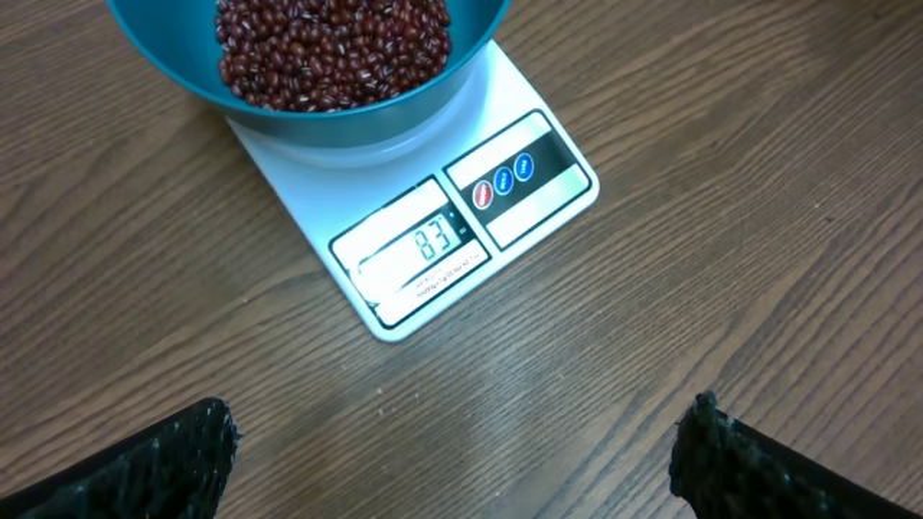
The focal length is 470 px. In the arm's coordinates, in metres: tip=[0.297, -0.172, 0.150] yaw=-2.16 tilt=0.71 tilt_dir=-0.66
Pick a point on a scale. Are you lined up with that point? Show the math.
Scale: at (421, 208)
Where the gripper would land if it went straight down: (442, 399)
Offset right in the image ≈ -0.014 m
Offset up in the image ≈ 0.099 m
Image right, in the arm's axes = (cos(yaw), sin(yaw)) = (cos(-2.16), sin(-2.16)) = (-0.556, -0.831)
Image up, in the arm's axes = (-sin(yaw), cos(yaw)) = (0.831, -0.556)
Move = offset right * image right + offset up * image up = -0.014 * (-0.556, -0.831) + 0.099 * (0.831, -0.556) = (0.090, -0.043) m
Target = tip + move = (0.297, -0.172) + (0.090, -0.043) = (0.387, -0.215) m
Distance to move = sqrt(0.090^2 + (-0.043)^2) = 0.100 m
Lined up (within 0.02 m)? 0.100 >= 0.02, so no
